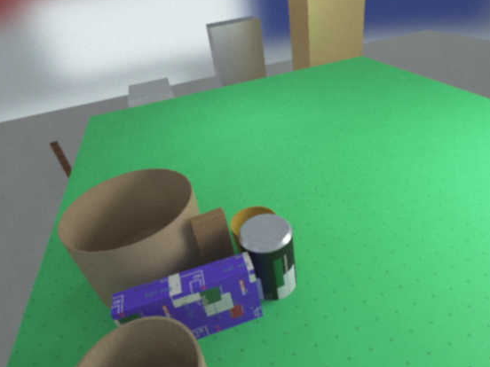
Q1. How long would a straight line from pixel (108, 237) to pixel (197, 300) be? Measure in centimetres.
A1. 27.3 centimeters

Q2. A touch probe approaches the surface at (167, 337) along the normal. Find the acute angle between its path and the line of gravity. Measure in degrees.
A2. 88°

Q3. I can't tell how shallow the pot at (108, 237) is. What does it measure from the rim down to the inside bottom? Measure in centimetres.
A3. 13.1 centimeters

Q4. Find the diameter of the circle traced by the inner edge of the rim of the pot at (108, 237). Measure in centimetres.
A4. 19.3 centimeters

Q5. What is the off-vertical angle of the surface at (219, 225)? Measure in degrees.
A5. 0°

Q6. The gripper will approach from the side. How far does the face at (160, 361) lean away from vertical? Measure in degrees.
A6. 3°

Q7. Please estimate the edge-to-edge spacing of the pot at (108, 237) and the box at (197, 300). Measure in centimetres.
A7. 3.7 centimeters

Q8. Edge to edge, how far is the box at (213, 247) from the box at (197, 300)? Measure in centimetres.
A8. 5.9 centimeters

